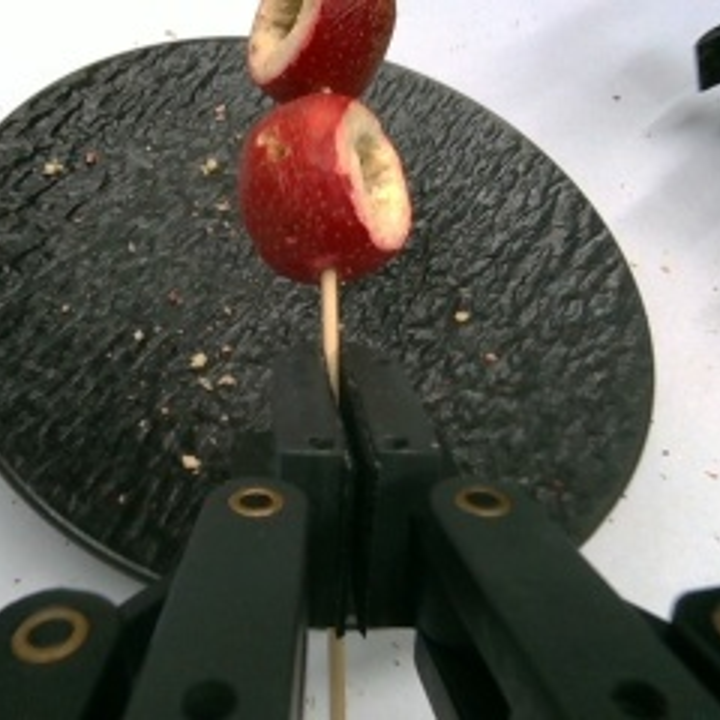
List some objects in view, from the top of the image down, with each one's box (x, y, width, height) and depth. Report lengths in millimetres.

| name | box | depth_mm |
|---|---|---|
| red apple | [249, 0, 147, 102] | 122 |
| red apple | [237, 93, 174, 192] | 110 |

